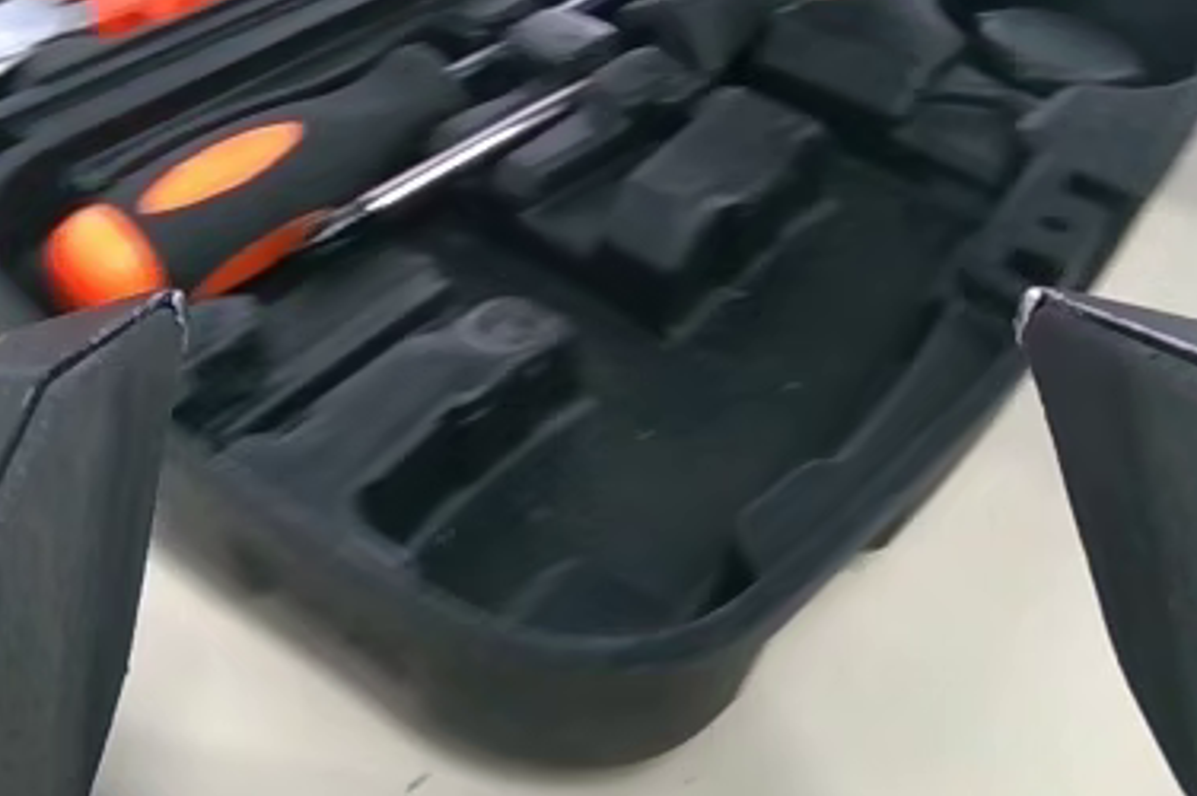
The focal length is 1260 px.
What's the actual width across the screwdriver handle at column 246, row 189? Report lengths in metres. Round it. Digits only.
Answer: 0.02
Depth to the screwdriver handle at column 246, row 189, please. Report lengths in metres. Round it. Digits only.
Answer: 0.19
